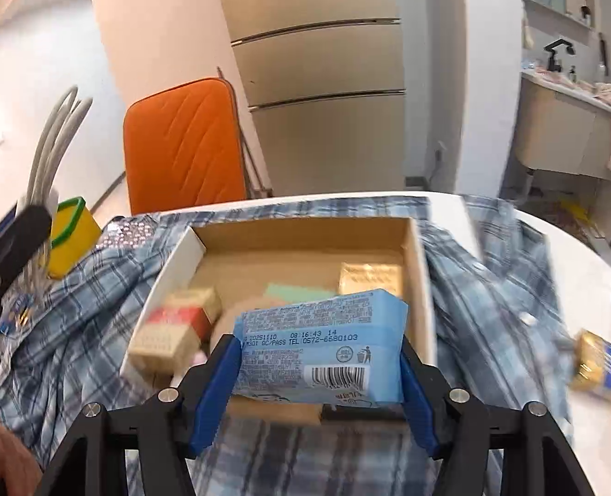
### How much farther into the scene does pixel (360, 150) lie than pixel (408, 267)?
Pixel (360, 150) sits 693 mm further back.

### Pixel (432, 126): how much farther than pixel (154, 124)?
796 mm.

### Give me the depth of pixel (507, 177).
Around 1363 mm.

### Which is nearer to the camera, would you say: pixel (448, 76) or pixel (370, 448)?
Pixel (370, 448), by the look of it.

